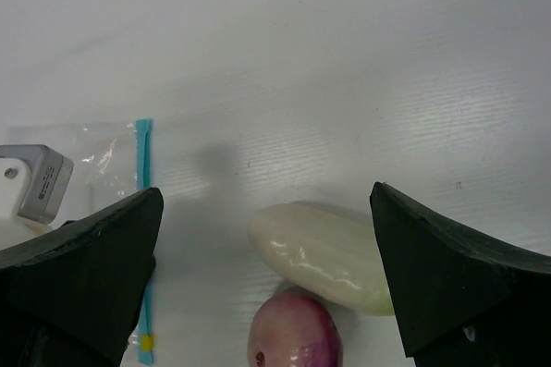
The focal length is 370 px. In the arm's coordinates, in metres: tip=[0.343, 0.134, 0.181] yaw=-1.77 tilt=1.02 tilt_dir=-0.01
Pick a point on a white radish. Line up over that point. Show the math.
White radish: at (324, 251)
Going straight down, the gripper lands at: (329, 191)
Error right in the image ≈ 0.003 m
Error up in the image ≈ -0.040 m
Image right, in the arm's axes = (cos(yaw), sin(yaw)) = (cos(-1.77), sin(-1.77)) = (-0.198, -0.980)
Image up, in the arm's axes = (-sin(yaw), cos(yaw)) = (0.980, -0.198)
Move = error right × image right + error up × image up = 0.003 × (-0.198, -0.980) + (-0.040) × (0.980, -0.198) = (-0.040, 0.005) m
New position = tip + move = (0.343, 0.134) + (-0.040, 0.005) = (0.303, 0.139) m
Length of the move = √((-0.040)² + 0.005²) = 0.040 m
Lined up before the move (within 0.02 m)? 0.040 ≥ 0.02, so no
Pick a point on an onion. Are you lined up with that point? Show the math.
Onion: at (293, 334)
Going straight down, the gripper lands at: (329, 191)
Error right in the image ≈ -0.018 m
Error up in the image ≈ -0.092 m
Image right, in the arm's axes = (cos(yaw), sin(yaw)) = (cos(-1.77), sin(-1.77)) = (-0.198, -0.980)
Image up, in the arm's axes = (-sin(yaw), cos(yaw)) = (0.980, -0.198)
Move = error right × image right + error up × image up = -0.018 × (-0.198, -0.980) + (-0.092) × (0.980, -0.198) = (-0.087, 0.036) m
New position = tip + move = (0.343, 0.134) + (-0.087, 0.036) = (0.256, 0.170) m
Length of the move = √((-0.087)² + 0.036²) = 0.094 m
Lined up (within 0.02 m)? 0.094 ≥ 0.02, so no
